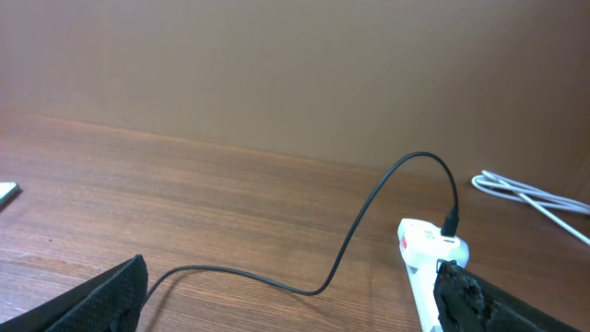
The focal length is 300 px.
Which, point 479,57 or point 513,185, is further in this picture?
point 513,185

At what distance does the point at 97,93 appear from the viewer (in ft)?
2.057

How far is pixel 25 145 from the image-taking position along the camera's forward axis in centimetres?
53.2

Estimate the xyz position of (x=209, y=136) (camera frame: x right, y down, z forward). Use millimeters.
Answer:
(-176, -62, 639)

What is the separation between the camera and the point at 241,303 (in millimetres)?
293

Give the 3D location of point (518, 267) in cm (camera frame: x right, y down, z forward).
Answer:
(30.0, 13.6, 39.2)

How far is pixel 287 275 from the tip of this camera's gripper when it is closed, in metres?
0.254

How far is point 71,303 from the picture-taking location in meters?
0.064

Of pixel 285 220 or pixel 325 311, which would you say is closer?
pixel 325 311

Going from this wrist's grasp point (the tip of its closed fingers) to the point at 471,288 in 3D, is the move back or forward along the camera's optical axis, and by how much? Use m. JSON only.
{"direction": "back", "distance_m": 0.019}

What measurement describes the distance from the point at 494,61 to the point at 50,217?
710mm

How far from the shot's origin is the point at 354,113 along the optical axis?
581 millimetres

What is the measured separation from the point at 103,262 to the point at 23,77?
0.567 metres

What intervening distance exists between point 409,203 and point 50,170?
1.931ft

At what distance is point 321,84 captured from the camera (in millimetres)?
564

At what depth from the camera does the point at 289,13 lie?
51.8cm

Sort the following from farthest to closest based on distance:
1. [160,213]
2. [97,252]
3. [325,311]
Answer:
1. [160,213]
2. [97,252]
3. [325,311]

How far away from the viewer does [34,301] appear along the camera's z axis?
0.269 m

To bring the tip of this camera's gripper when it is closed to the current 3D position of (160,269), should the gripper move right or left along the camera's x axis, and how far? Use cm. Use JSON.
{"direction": "left", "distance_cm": 14.1}

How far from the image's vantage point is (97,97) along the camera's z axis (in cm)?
63.1

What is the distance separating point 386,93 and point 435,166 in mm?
185

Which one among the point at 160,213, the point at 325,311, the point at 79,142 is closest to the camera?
the point at 325,311

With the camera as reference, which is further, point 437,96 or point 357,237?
point 437,96

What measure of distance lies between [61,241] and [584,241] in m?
0.736

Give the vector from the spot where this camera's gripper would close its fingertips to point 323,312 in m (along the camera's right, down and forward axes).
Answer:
(0.031, 0.111, 0.201)

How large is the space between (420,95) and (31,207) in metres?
0.627

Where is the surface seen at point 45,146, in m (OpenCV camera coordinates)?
(-0.448, -0.034, 0.538)
